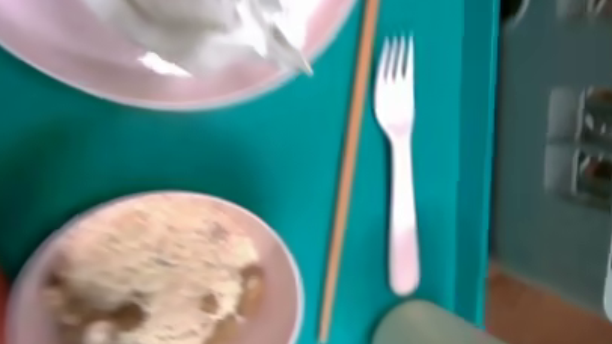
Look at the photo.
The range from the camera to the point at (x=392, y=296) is 31.4 centimetres.
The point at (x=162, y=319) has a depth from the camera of 24.4 centimetres.
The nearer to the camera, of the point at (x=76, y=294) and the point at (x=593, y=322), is the point at (x=76, y=294).
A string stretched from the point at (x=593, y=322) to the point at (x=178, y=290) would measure 35.8 centimetres.
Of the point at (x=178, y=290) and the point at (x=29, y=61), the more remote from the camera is the point at (x=178, y=290).
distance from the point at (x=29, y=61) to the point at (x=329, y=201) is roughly 15.5 centimetres
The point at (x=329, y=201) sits 28.5 centimetres from the camera.
